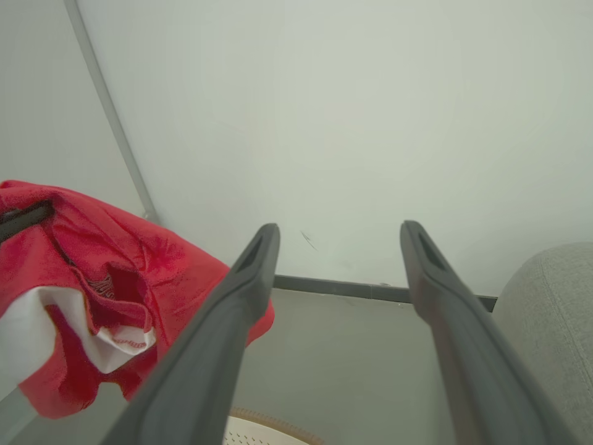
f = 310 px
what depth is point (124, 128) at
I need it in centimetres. Point (124, 128) has a depth from the camera of 88.3 centimetres.
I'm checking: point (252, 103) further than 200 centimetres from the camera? no
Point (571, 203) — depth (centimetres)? Along the camera's viewing axis, point (571, 203) is 53.8 centimetres out.
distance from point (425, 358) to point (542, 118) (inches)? Point (425, 358) and point (542, 118) are 20.5 inches apart.
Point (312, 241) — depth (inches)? From the lens, point (312, 241) is about 32.5 inches away.
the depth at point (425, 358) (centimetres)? The depth of point (425, 358) is 64.4 centimetres.
